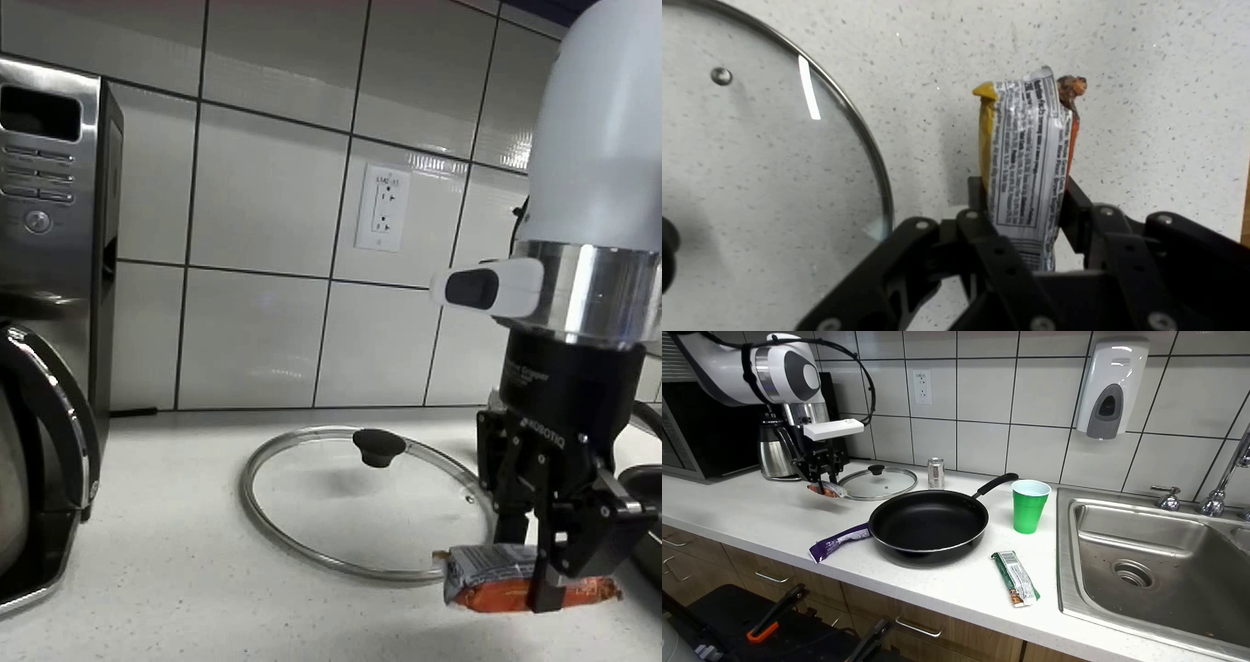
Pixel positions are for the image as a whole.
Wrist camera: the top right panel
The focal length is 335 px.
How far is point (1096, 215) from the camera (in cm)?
12.2
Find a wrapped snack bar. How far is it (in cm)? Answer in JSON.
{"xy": [1029, 142], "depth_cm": 13.7}
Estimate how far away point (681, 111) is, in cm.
21.8
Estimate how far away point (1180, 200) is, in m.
0.250
